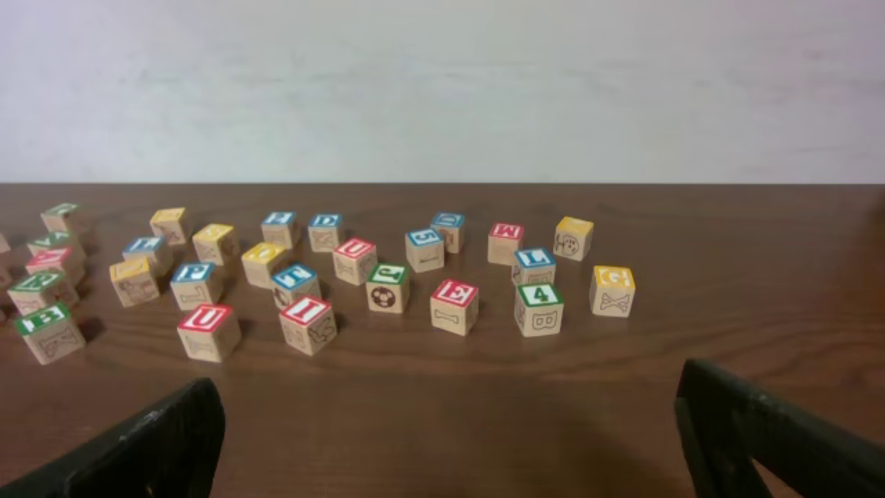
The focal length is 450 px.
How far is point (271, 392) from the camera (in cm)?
31.4
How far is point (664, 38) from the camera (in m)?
0.520
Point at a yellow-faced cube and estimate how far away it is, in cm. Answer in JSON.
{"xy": [573, 237], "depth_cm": 43.8}
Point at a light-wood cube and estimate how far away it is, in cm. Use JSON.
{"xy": [210, 334], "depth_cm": 32.4}
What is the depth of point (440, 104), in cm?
57.4
